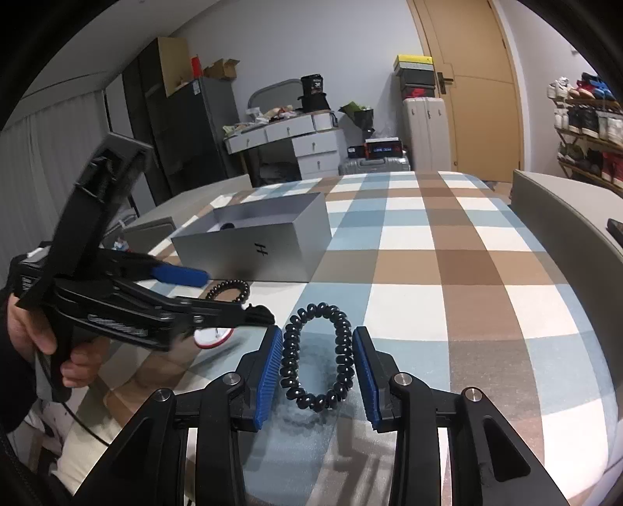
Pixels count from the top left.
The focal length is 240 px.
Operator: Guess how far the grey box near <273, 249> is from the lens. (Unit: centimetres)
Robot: I'd estimate 22.6 cm.
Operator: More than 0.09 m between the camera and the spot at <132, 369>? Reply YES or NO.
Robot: YES.
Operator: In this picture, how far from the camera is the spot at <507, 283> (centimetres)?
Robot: Depth: 16.9 cm.
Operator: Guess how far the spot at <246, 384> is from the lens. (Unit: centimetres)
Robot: Looks like 7.6 cm.
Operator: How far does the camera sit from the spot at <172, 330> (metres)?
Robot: 0.103 m, roughly.
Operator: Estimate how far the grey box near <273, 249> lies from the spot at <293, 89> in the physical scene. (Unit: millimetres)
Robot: I'd say 2182 mm.
